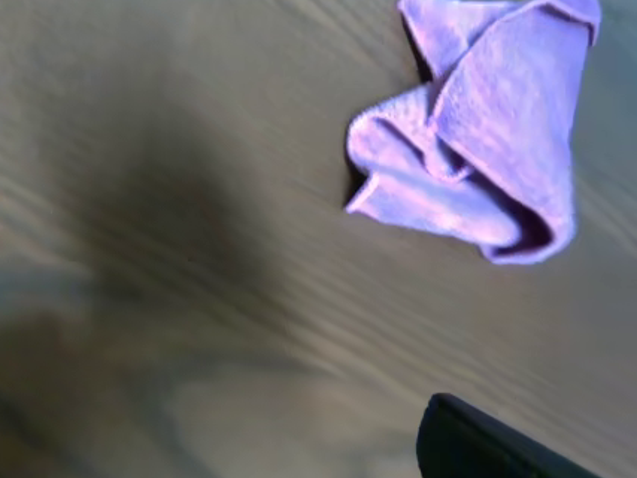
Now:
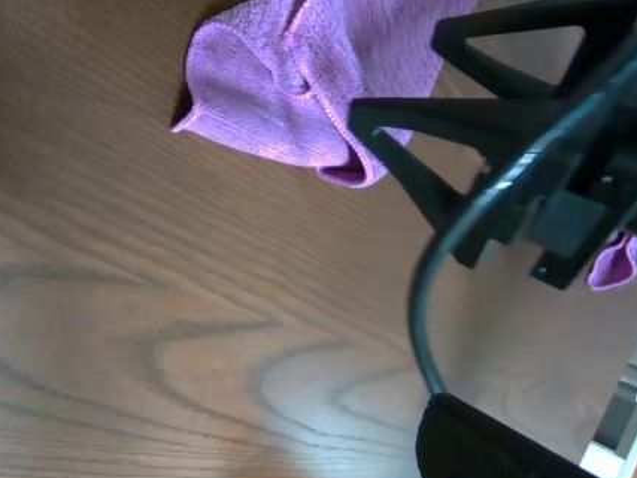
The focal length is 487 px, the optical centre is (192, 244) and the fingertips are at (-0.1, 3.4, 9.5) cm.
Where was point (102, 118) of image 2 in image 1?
[284, 202]
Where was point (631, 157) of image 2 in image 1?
out of view
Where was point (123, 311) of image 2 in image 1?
[330, 413]
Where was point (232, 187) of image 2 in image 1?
[412, 271]
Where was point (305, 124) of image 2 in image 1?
[466, 205]
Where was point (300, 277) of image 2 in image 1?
[505, 382]
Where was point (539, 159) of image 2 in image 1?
out of view
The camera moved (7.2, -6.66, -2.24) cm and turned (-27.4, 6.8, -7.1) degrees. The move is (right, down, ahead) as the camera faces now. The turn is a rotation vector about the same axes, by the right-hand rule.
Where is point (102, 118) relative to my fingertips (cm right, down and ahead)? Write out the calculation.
Same point in image 1: (284, 202)
Lens distortion: small
Corrected for the turn = (284, 202) rotated by (27.4, -6.8, 7.1) degrees = (256, -49)
Parallax in y = -49 - 118 = -167 px
Pixels from centre = -49 - 244 = -293 px
Depth = (focal length * move down - pixels from centre * move ahead) / parallax = (487 * (-6.66) - (-293) * (-2.24)) / (-167) = (-3243.42 - 656.32) / (-167) = -3899.74 / (-167) = 23.4 cm
Right of the camera = (x - centre x) * depth / focal length = (102 - 192) * 23.4 / 487 = -4.3 cm
Down from the camera = (y - centre y) * depth / focal length = (118 - 244) * 23.4 / 487 = -6.1 cm
Offset = (right, down, depth) - fingertips = (-4.3, -6.1, 23.4) - (-0.1, 3.4, 9.5) = (-4.2, -9.5, 13.9) cm
Between the fingers? no
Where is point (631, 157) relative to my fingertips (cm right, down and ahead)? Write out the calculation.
Same point in image 1: out of view, so can't triangulate
Estimated depth ~ 15.4 cm
Right of the camera ~ 14.1 cm
Down from the camera ~ -2.8 cm
Offset = (right, down, depth) - fingertips = (14.1, -2.8, 15.4) - (-0.1, 3.4, 9.5) = (14.2, -6.2, 5.9) cm
Between the fingers? no
